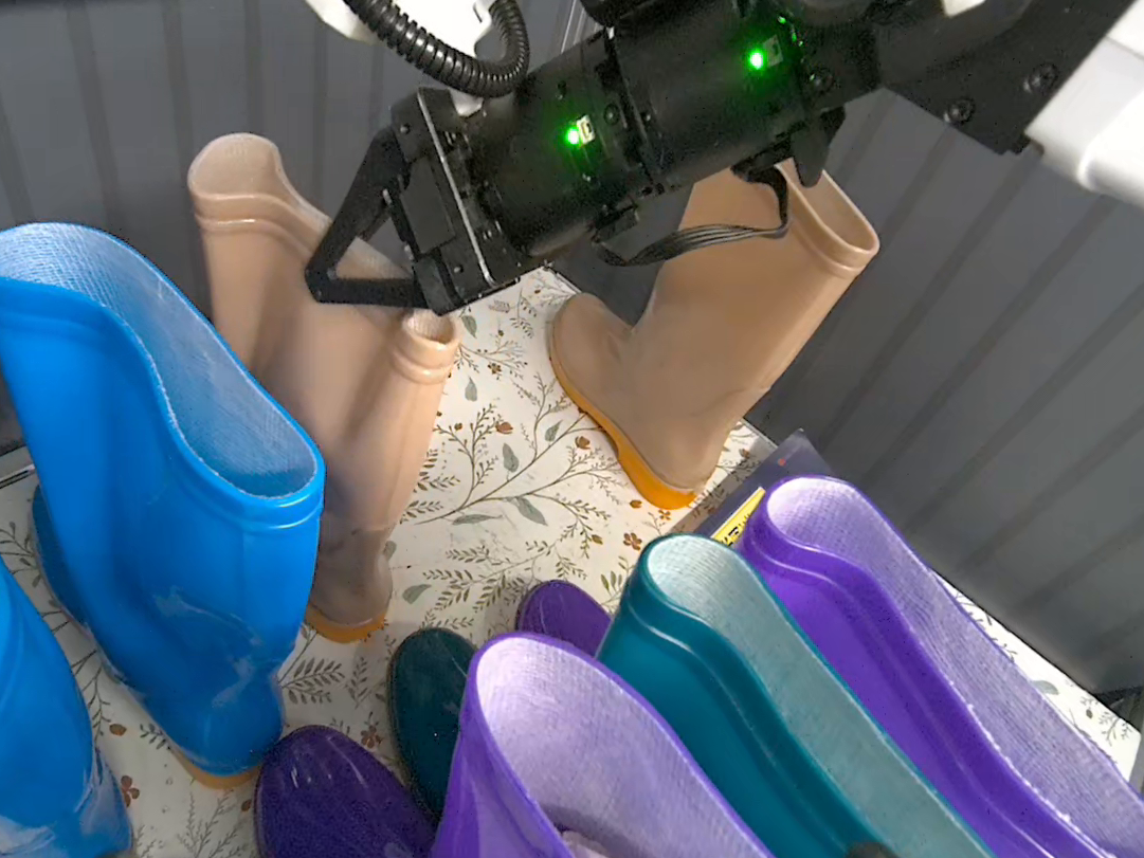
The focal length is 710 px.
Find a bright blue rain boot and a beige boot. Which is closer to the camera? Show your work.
Bright blue rain boot: pixel (16, 753), depth ≈ 20.0 cm
Beige boot: pixel (666, 379), depth ≈ 56.6 cm
Compare the depths: 20.0 < 56.6
Closer to the camera: bright blue rain boot
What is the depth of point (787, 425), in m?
0.755
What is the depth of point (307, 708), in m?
0.455
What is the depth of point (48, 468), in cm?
30.0
